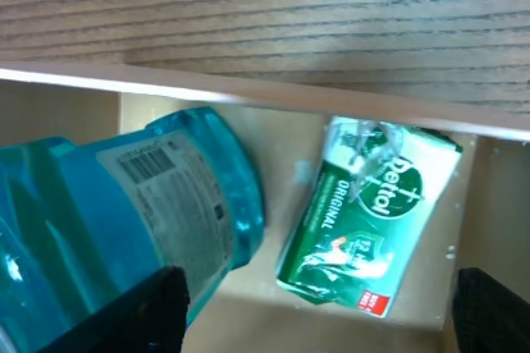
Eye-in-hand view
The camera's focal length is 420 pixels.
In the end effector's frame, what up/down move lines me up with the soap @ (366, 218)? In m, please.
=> Shift 0.034 m down.
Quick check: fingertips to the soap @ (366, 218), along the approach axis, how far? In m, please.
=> About 0.077 m along the axis.
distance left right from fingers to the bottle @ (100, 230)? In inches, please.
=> Close to 2.1 in to the left.
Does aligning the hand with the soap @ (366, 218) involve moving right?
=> Yes
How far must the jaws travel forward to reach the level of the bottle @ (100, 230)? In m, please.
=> 0.012 m more.
